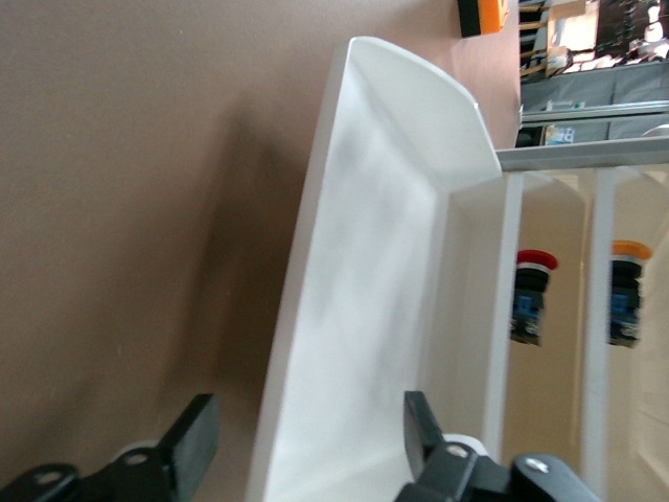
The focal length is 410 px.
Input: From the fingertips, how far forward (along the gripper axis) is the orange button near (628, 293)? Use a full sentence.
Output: Ignoring sideways offset, the orange button near (628, 293) is ahead of the fingertips along the gripper's axis by 13.9 cm.
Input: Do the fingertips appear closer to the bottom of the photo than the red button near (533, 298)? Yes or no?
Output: Yes.
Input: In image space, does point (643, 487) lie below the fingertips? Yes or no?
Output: Yes.
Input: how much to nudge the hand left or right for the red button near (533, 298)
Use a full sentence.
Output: The sideways correction needed to align the end effector with the red button near (533, 298) is 17.2 cm to the right.
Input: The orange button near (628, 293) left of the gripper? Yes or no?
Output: no
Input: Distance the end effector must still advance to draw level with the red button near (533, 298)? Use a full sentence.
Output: Moving straight along its axis, the tool tip reaches the level of the red button near (533, 298) after 17.1 cm.
